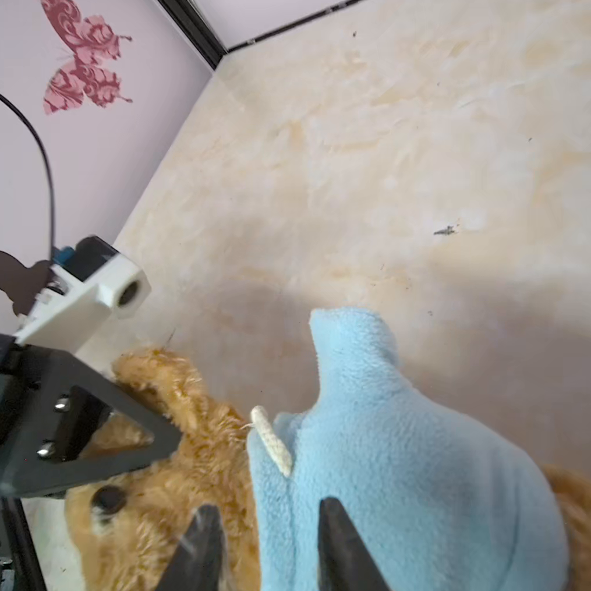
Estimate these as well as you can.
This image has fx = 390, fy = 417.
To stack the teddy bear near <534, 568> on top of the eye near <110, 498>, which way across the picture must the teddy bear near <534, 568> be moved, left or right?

left

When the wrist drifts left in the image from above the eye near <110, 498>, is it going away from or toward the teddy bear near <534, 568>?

away from

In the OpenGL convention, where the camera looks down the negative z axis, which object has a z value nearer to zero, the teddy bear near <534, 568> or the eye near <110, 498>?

the teddy bear

